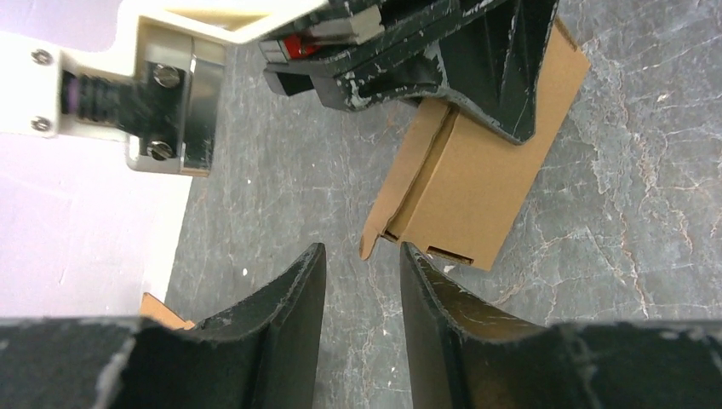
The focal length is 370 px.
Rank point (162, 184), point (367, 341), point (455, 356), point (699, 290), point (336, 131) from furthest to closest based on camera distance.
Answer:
point (162, 184) → point (336, 131) → point (367, 341) → point (699, 290) → point (455, 356)

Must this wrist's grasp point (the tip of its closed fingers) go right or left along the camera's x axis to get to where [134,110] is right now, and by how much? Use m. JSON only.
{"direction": "left", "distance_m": 0.054}

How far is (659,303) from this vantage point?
0.612 ft

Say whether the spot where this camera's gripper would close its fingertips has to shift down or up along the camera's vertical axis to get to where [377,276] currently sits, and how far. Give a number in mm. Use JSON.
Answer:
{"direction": "down", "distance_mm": 37}

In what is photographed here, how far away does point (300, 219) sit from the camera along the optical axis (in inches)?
13.70

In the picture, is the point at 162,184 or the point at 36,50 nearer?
the point at 36,50

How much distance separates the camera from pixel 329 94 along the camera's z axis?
11.1 centimetres

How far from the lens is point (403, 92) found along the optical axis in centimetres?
11.5

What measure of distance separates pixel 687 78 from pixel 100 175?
530mm

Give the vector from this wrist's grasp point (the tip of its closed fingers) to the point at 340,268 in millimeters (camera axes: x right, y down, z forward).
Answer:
(-20, 35, 162)

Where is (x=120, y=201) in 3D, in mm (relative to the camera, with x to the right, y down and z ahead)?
(-297, -5, 440)

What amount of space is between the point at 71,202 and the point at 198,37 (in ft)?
1.37

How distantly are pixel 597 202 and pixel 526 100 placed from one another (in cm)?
8.4

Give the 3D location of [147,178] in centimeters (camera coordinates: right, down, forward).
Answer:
(-27.6, -3.4, 46.1)

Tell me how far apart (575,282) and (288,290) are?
0.18m

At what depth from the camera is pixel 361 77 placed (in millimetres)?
104

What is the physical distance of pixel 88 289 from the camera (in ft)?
1.40

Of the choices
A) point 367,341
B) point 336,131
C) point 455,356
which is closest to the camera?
point 455,356

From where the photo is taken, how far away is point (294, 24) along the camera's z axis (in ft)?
0.34

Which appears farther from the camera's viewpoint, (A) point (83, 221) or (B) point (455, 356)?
(A) point (83, 221)

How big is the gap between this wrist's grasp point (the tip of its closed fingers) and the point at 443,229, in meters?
0.05

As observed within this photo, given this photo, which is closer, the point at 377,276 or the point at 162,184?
the point at 377,276

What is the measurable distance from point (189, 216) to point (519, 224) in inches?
15.67

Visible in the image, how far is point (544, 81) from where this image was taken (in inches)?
7.31

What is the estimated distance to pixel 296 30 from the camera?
107 mm

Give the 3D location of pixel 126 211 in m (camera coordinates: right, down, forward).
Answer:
(-0.294, 0.008, 0.447)
